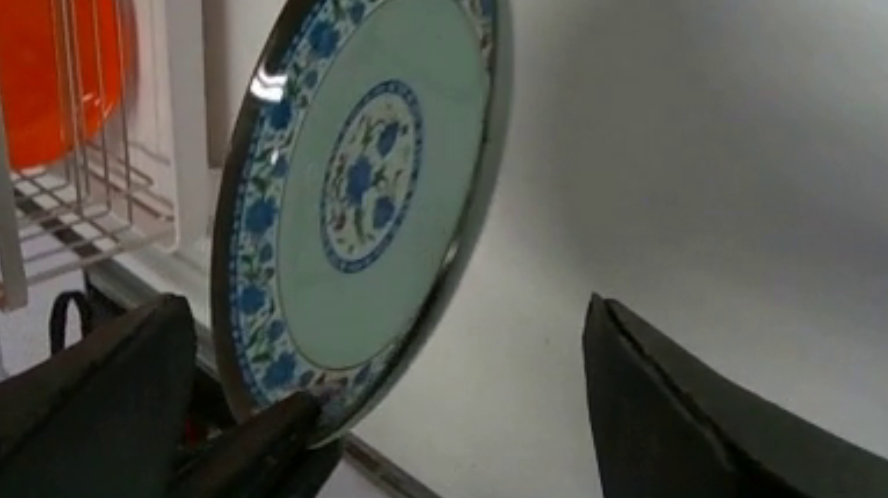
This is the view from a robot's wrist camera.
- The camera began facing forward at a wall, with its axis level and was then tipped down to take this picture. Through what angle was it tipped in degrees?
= 44
